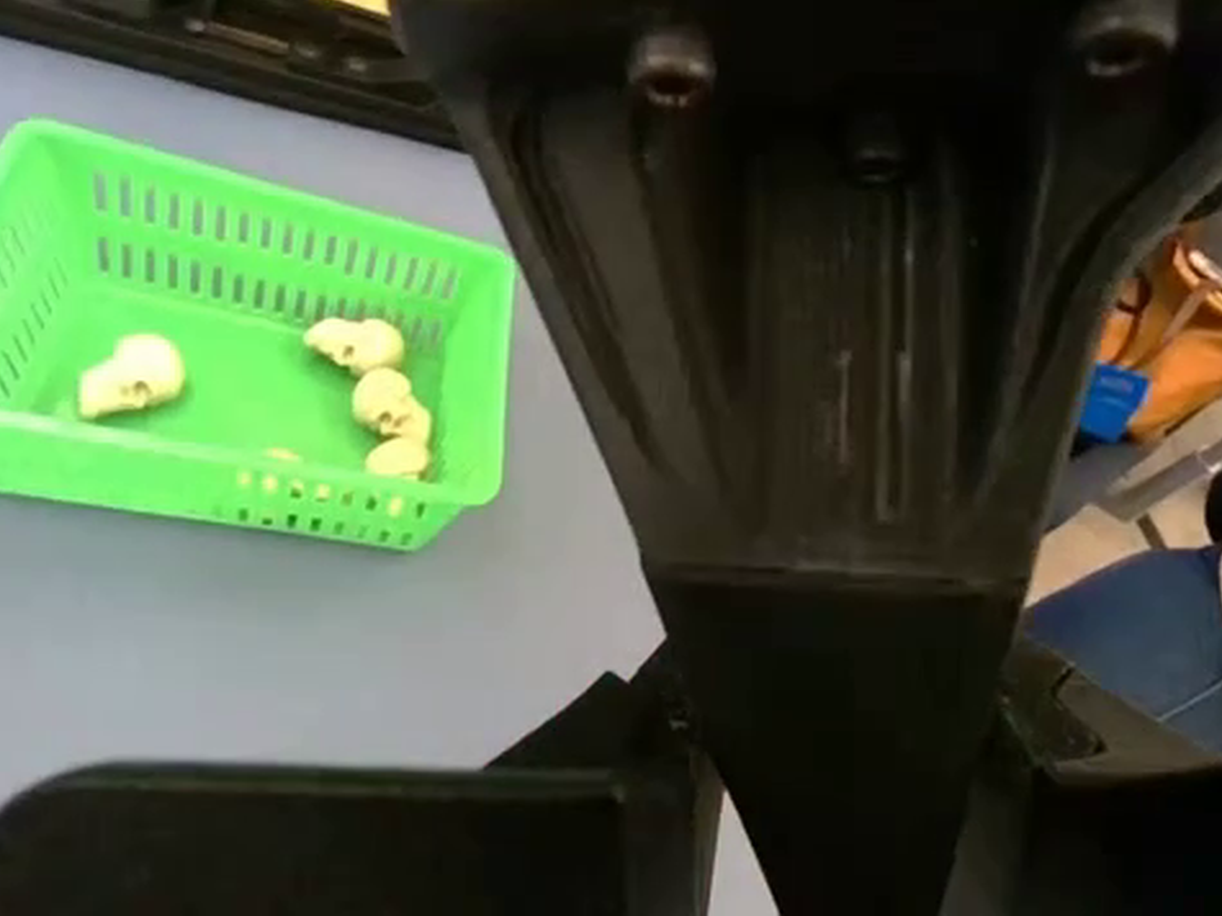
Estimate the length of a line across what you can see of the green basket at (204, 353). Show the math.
Actual size ≈ 11.5 cm
Opposite edges: (169, 515), (218, 168)
Size in pixels = √((218 − 169)² + (515 − 168)²) = 350 px
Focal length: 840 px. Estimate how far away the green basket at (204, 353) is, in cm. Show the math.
Distance = focal length × actual size / size in pixels = 840 × 11.5 / 350 = 27.6 cm
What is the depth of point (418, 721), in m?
0.258
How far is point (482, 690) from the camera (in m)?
0.273
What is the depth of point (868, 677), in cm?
6.3
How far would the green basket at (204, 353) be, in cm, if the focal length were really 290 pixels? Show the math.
Distance = focal length × actual size / size in pixels = 290 × 11.5 / 350 = 9.5 cm
